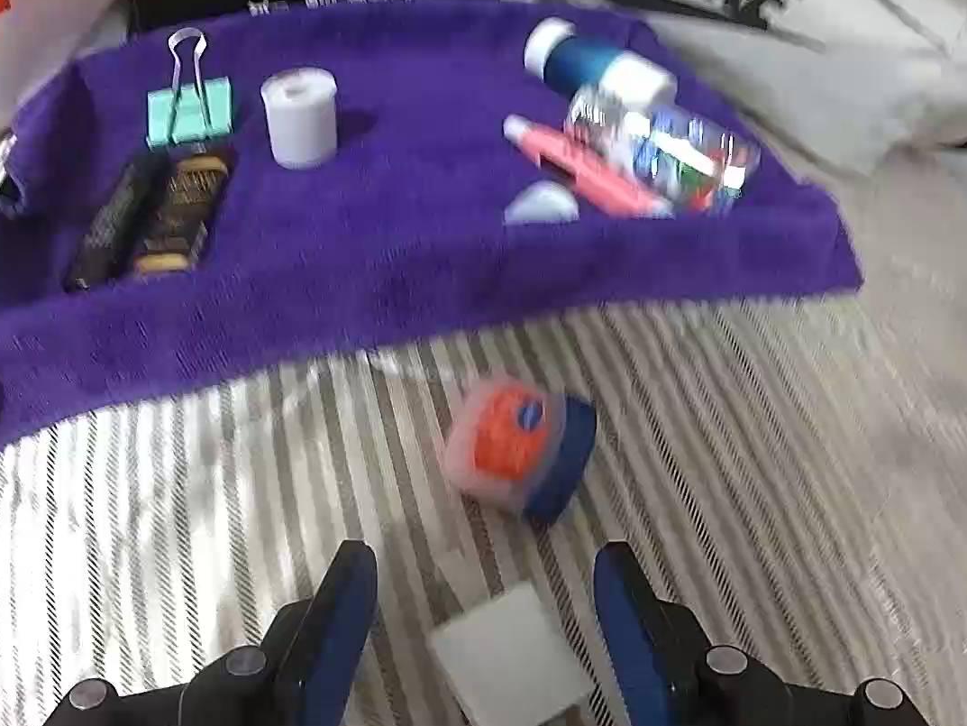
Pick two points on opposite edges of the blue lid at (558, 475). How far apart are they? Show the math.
Real size ≈ 3.4 cm
Opposite edges: (542, 523), (585, 400)
Size in the image = √((585 - 542)² + (523 - 400)²) = 130 px
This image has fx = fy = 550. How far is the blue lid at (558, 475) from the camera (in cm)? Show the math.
Distance = focal length × real size / size in the image = 550 × 3.4 / 130 = 14.4 cm
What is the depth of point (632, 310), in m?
0.188
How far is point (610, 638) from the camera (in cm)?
9.8
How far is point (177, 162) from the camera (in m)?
0.186
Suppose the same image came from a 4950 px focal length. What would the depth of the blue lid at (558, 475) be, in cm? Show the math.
Distance = focal length × real size / size in the image = 4950 × 3.4 / 130 = 129.5 cm
